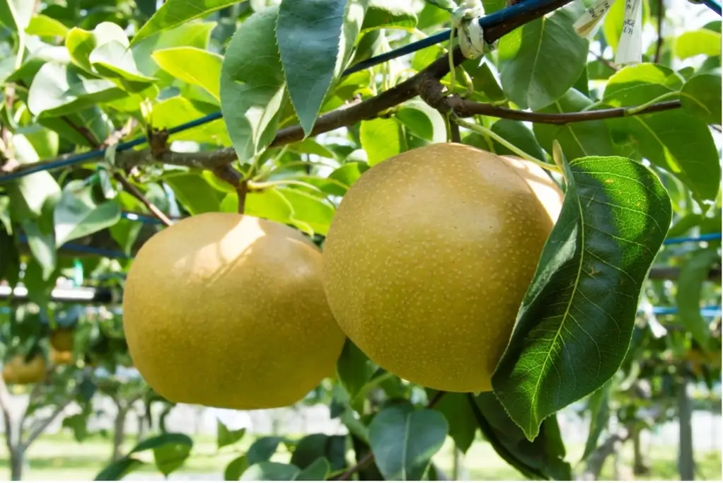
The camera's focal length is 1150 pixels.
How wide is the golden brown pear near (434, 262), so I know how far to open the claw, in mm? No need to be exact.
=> ~89 millimeters.
